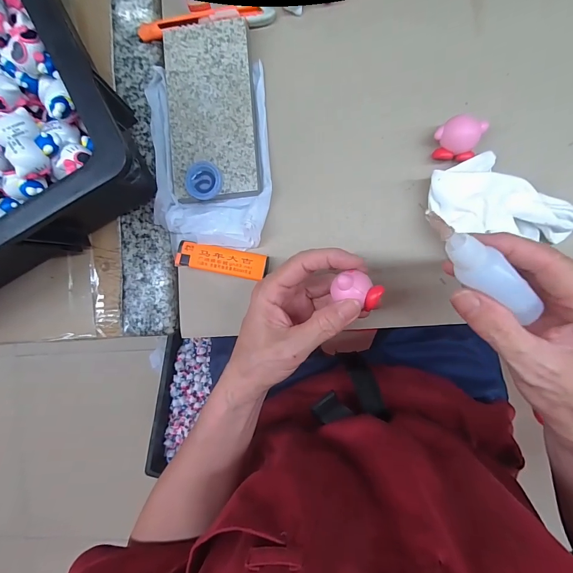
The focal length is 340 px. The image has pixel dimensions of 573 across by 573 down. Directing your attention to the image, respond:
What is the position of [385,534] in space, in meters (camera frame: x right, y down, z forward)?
(0.055, 0.138, 0.191)

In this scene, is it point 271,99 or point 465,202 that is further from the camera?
point 271,99

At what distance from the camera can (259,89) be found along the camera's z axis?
0.303 meters

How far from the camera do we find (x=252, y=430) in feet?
0.968

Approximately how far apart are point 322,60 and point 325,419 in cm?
32.8

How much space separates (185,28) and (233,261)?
206 mm

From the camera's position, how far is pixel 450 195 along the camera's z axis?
26.2 centimetres

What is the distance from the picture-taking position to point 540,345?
0.182m

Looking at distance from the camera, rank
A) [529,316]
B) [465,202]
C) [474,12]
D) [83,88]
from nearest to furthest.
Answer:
1. [529,316]
2. [83,88]
3. [465,202]
4. [474,12]

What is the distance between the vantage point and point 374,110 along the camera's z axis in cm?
29.6

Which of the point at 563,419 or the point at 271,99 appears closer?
the point at 563,419

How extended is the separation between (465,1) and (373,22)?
7.5 centimetres

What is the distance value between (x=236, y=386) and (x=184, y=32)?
0.996ft

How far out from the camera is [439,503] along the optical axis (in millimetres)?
207

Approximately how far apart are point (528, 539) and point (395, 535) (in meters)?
0.069

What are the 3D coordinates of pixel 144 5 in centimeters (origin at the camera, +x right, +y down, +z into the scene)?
(-13.0, -25.8, 31.4)

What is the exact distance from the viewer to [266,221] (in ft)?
1.005

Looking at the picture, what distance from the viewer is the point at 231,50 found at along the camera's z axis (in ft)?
0.960

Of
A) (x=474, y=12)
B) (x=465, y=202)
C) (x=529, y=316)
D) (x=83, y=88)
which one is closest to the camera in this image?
(x=529, y=316)

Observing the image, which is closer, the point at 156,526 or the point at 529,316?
the point at 529,316

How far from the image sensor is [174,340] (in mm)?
984

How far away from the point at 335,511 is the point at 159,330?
20.4 cm

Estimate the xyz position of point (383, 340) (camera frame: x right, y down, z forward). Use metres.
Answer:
(0.143, 0.081, 0.509)
